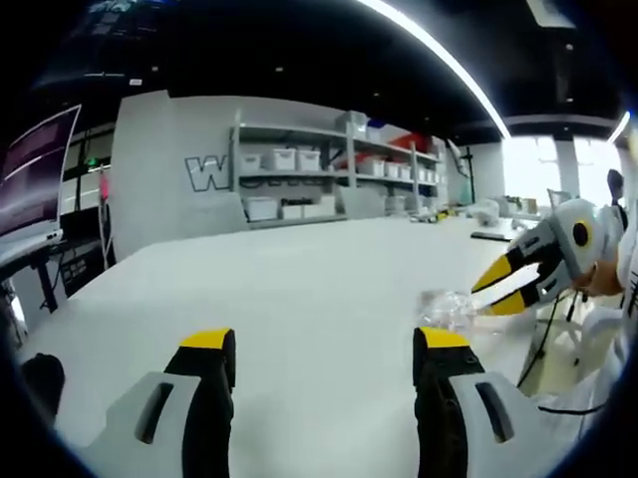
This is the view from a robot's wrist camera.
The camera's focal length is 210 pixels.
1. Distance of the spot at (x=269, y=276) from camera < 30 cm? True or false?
False
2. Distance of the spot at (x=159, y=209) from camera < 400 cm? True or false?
True
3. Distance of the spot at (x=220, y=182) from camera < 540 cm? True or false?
True
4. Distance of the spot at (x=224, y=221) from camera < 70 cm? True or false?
False
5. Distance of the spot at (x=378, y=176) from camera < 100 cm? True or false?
False
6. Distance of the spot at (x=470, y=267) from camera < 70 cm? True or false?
True
